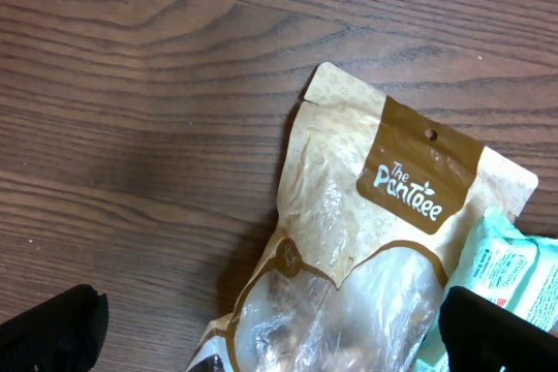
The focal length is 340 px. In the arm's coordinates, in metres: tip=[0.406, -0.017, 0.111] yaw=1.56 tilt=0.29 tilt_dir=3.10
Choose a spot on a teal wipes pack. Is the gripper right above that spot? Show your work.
Teal wipes pack: pixel (525, 272)
Where the gripper would land: (258, 209)
Error right in the picture ≈ 0.146 m
Error up in the picture ≈ -0.024 m
Picture right, in the arm's axes = (cos(yaw), sin(yaw)) = (cos(1.56), sin(1.56)) = (0.011, 1.000)
Picture up, in the arm's axes = (-sin(yaw), cos(yaw)) = (-1.000, 0.011)
Move = error right × picture right + error up × picture up = 0.146 × (0.011, 1.000) + (-0.024) × (-1.000, 0.011) = (0.026, 0.146) m
Goal = tip + move = (0.406, -0.017) + (0.026, 0.146) = (0.432, 0.129) m
Distance to move = √(0.026² + 0.146²) = 0.148 m
Lined up (within 0.02 m)? 0.148 ≥ 0.02, so no
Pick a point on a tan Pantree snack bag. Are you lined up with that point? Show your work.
Tan Pantree snack bag: pixel (392, 182)
Where the gripper would land: (258, 209)
Error right in the picture ≈ 0.073 m
Error up in the picture ≈ 0.023 m
Picture right, in the arm's axes = (cos(yaw), sin(yaw)) = (cos(1.56), sin(1.56)) = (0.011, 1.000)
Picture up, in the arm's axes = (-sin(yaw), cos(yaw)) = (-1.000, 0.011)
Move = error right × picture right + error up × picture up = 0.073 × (0.011, 1.000) + 0.023 × (-1.000, 0.011) = (-0.022, 0.073) m
Goal = tip + move = (0.406, -0.017) + (-0.022, 0.073) = (0.384, 0.056) m
Distance to move = √((-0.022)² + 0.073²) = 0.076 m
Lined up (within 0.02 m)? 0.076 ≥ 0.02, so no
